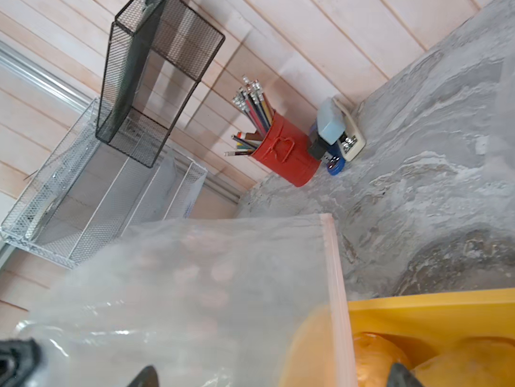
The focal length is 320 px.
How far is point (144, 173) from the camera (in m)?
0.770
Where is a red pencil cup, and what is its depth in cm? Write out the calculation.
Location: (282, 151)
Edge pixels: (266, 136), (316, 169)
Apparent size = sqrt((316 - 266)**2 + (169 - 136)**2) = 60 px
Real size ~ 11.1 cm
Distance = focal length * real size / apparent size = 320 * 11.1 / 60 = 59.2 cm
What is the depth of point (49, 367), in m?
0.198
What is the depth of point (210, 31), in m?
0.566
